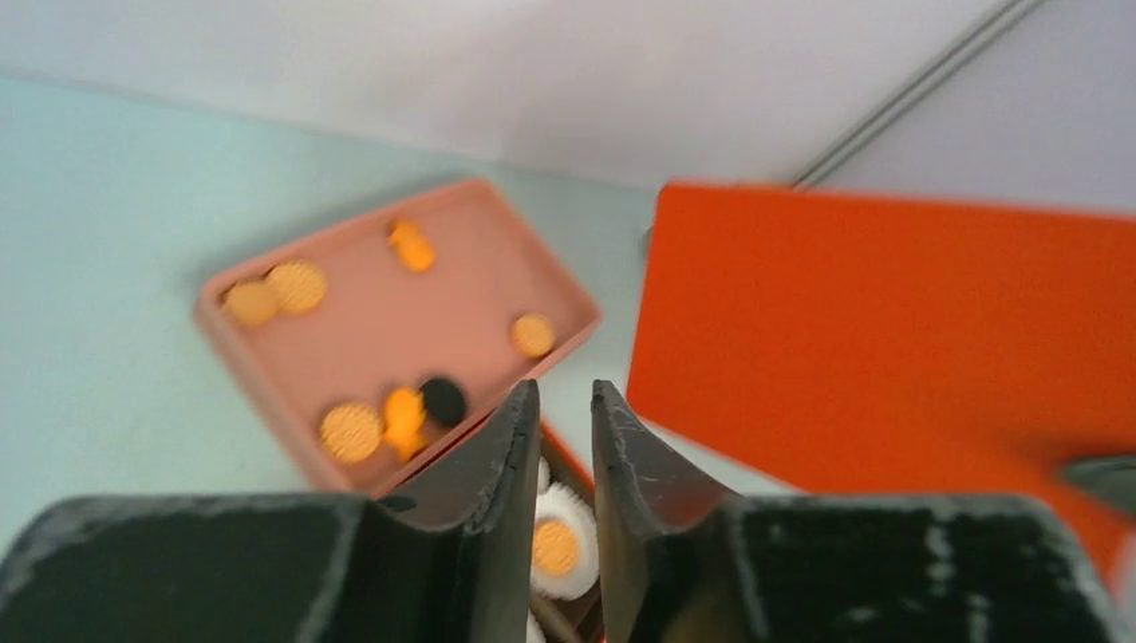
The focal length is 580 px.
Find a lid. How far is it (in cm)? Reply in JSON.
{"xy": [886, 340], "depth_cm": 33.0}
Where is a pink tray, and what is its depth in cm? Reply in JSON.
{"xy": [403, 327], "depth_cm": 54.4}
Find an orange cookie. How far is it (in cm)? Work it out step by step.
Pixel: (298, 280)
Opposite edges: (285, 261), (313, 309)
Span in the image = sqrt((313 - 285)^2 + (309 - 261)^2) = 56 px
True span ≈ 4.7 cm
Distance = focal length * true span / span in the image = 580 * 4.7 / 56 = 48.7 cm
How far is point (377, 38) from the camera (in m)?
0.542
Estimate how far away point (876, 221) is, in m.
0.332
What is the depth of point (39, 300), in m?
0.418
